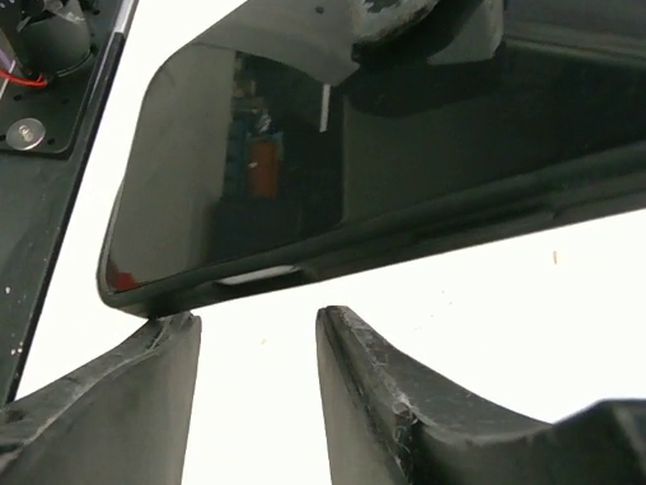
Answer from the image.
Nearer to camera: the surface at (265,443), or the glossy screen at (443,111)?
the glossy screen at (443,111)

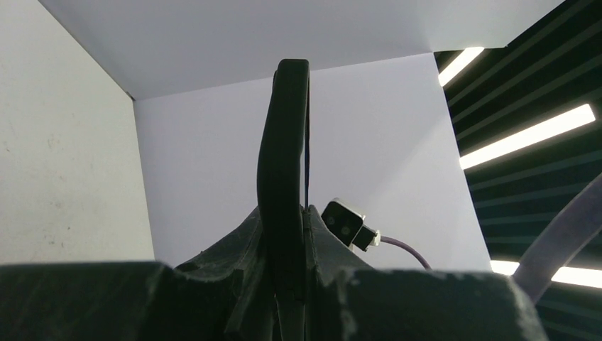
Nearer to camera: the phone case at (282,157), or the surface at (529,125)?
the phone case at (282,157)

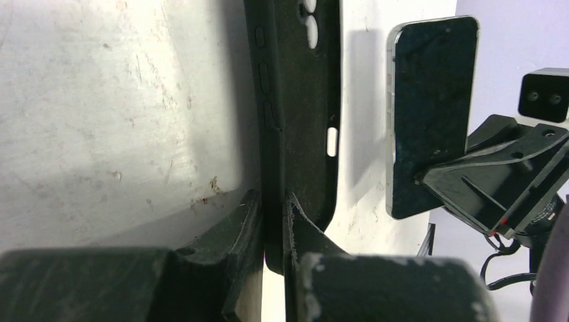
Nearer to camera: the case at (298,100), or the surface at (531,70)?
the case at (298,100)

